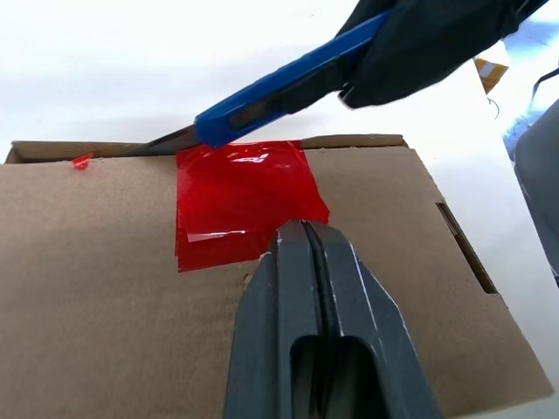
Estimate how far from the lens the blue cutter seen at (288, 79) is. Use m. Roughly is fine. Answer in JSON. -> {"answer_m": 0.10}
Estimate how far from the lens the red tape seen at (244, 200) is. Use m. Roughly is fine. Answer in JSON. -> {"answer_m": 0.12}
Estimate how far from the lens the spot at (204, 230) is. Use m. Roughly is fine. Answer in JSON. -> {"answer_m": 0.11}
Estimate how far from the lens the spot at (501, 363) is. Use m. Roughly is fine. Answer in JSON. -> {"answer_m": 0.09}
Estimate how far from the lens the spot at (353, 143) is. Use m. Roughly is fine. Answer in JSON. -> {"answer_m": 0.15}
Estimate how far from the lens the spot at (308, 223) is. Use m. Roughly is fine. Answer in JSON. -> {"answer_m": 0.09}
